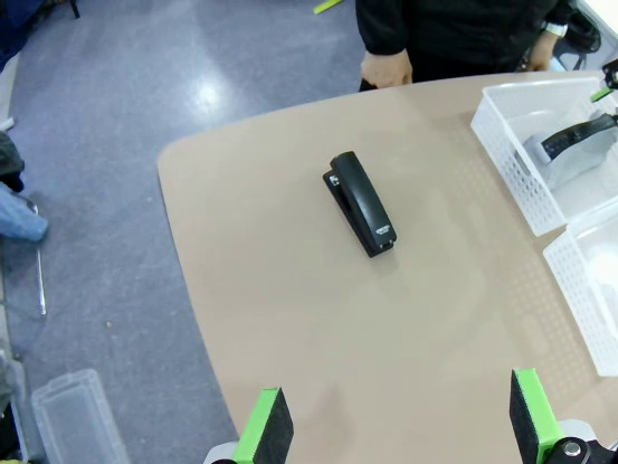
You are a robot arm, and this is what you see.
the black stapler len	4.7 inches
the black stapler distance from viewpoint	17.2 inches
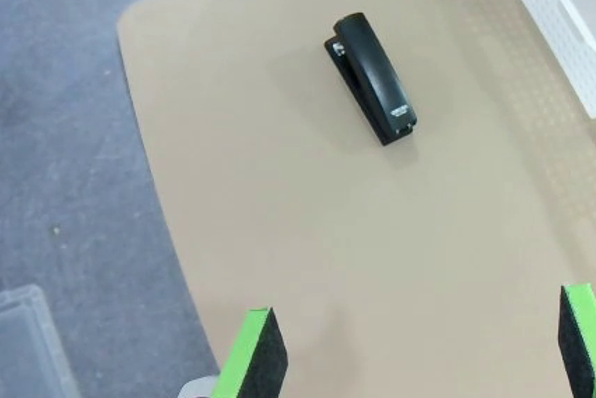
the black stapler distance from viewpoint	17.2 inches
